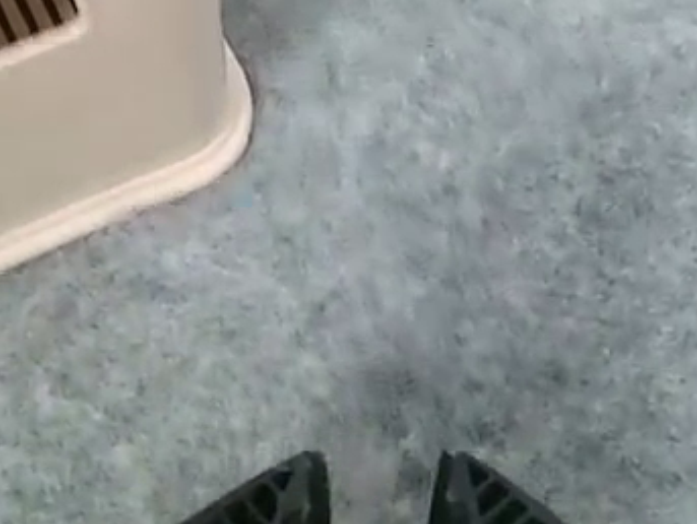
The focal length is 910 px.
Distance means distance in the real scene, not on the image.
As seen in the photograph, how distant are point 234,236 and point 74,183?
0.100 feet

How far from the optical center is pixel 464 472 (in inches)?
5.03

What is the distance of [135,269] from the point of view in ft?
0.581

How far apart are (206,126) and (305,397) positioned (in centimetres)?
5.3

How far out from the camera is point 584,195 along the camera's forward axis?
7.35 inches

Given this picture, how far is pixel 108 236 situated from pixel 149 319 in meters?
0.019

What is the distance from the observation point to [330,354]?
0.566ft

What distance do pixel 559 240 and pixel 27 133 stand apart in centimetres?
10.0

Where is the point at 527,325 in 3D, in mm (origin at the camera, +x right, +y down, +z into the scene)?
(35, 12, 176)

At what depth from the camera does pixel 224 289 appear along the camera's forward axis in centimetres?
17.6

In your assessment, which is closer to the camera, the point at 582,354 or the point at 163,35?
the point at 163,35

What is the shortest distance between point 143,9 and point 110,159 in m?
0.038

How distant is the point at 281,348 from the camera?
0.566 feet

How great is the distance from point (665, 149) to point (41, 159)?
0.400 ft

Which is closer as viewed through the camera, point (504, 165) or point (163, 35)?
point (163, 35)

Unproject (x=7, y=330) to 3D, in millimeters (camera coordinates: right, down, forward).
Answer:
(-63, 13, 172)

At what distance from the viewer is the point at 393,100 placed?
192 mm

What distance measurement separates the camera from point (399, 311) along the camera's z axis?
0.577ft

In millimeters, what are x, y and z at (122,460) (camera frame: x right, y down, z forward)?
(-40, 36, 165)

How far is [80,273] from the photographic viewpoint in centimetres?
17.7
